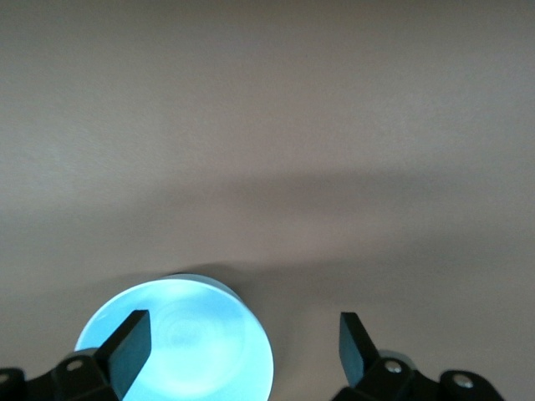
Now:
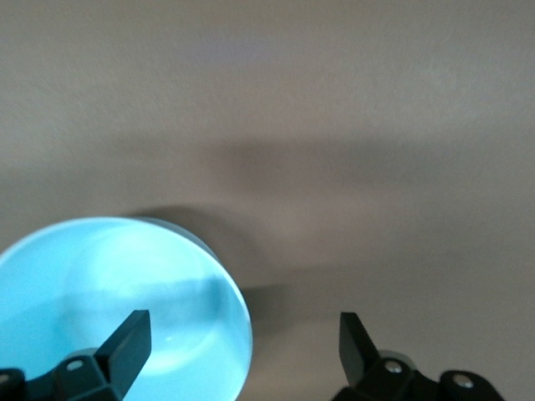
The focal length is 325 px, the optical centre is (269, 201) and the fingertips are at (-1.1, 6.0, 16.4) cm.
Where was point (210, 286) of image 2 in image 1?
[238, 325]
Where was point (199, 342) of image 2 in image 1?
[231, 369]
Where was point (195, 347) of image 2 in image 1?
[228, 373]
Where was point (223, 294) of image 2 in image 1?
[248, 330]
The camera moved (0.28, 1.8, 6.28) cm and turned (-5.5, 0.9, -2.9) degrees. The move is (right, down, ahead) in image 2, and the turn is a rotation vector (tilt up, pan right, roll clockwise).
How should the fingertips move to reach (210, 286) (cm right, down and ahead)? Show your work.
In image 1: (238, 325)
Lens distortion: small
With the camera's turn undone = (238, 325) rotated by (5.5, -0.9, 2.9) degrees = (229, 289)
Disparity in x = 229 − 210 = 19 px
Pixels from centre = 229 − 269 = -40 px
Depth = (focal length × move right − pixels from centre × move ahead) / disparity = (325 × 0.28 − (-40) × 6.28) / 19 = (91 − (-251.2)) / 19 = 342.2 / 19 = 18.0 cm
Right of the camera = (x − centre x) × depth / focal length = (210 − 269) × 18.0 / 325 = -3.3 cm
Down from the camera = (y − centre y) × depth / focal length = (286 − 201) × 18.0 / 325 = 4.7 cm
Offset = (right, down, depth) − fingertips = (-3.3, 4.7, 18.0) − (-1.1, 6.0, 16.4) = (-2.2, -1.3, 1.6) cm
Is that point where the fingertips would close? no
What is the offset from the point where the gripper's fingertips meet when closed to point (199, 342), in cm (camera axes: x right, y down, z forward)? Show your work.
In image 1: (231, 369)
Lens distortion: small
With the camera's turn undone = (231, 369) rotated by (5.5, -0.9, 2.9) degrees = (220, 329)
Disparity in x = 220 − 199 = 21 px
Pixels from centre = 220 − 269 = -49 px
Depth = (focal length × move right − pixels from centre × move ahead) / disparity = (325 × 0.28 − (-49) × 6.28) / 21 = (91 − (-307.72)) / 21 = 398.72 / 21 = 19.0 cm
Right of the camera = (x − centre x) × depth / focal length = (199 − 269) × 19.0 / 325 = -4.1 cm
Down from the camera = (y − centre y) × depth / focal length = (342 − 201) × 19.0 / 325 = 8.2 cm
Offset = (right, down, depth) − fingertips = (-4.1, 8.2, 19.0) − (-1.1, 6.0, 16.4) = (-3.0, 2.2, 2.6) cm
Is that point where the fingertips would close? no
